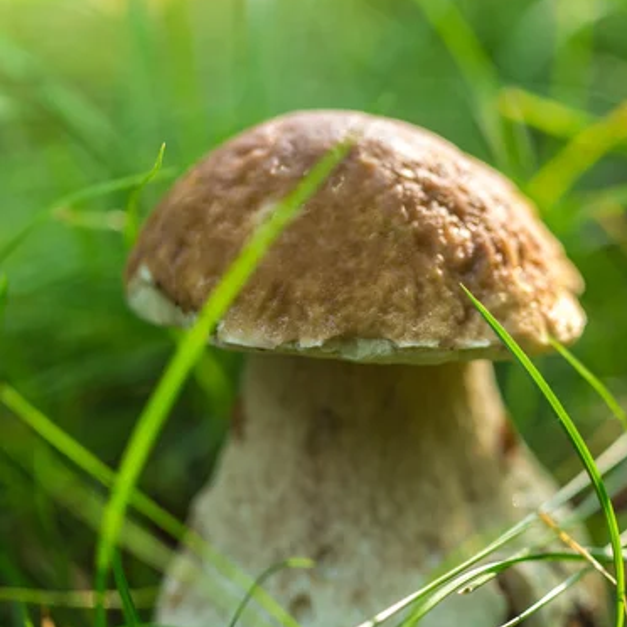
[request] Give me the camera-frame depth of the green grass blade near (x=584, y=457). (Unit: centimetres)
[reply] 22
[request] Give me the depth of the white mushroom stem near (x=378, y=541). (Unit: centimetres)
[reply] 26
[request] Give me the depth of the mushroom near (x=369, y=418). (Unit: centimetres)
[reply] 27
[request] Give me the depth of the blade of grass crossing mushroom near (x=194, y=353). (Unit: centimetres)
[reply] 19
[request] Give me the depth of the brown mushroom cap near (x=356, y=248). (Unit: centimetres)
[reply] 24
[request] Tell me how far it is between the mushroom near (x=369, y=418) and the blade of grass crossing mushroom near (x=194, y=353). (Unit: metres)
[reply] 0.08
